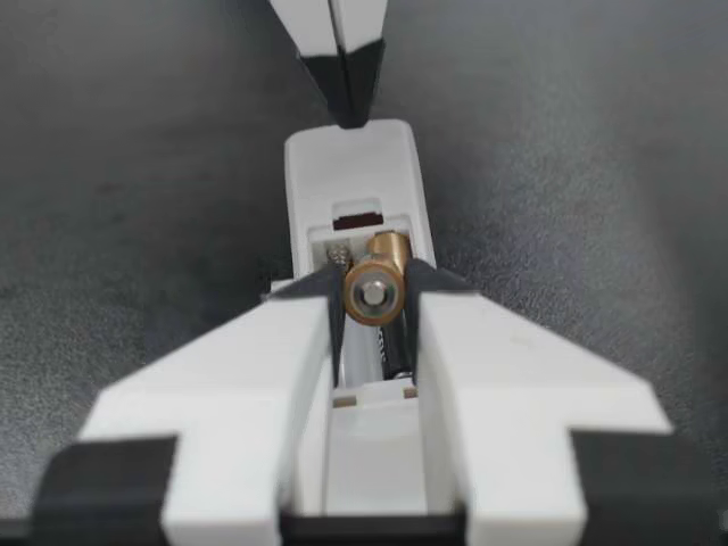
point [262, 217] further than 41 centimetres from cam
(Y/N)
N
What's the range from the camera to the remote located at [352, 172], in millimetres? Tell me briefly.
Looking through the camera, the remote located at [352, 172] is about 236 millimetres away.
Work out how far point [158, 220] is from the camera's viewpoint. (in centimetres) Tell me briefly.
The distance from the camera to point [158, 220] is 26.5 centimetres.
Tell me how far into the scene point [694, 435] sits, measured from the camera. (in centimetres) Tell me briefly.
The camera sees point [694, 435] at a depth of 20.5 centimetres.
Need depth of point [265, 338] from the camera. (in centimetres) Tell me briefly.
Point [265, 338] appears at a camera distance of 8.5 centimetres.
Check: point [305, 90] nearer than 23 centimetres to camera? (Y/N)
N
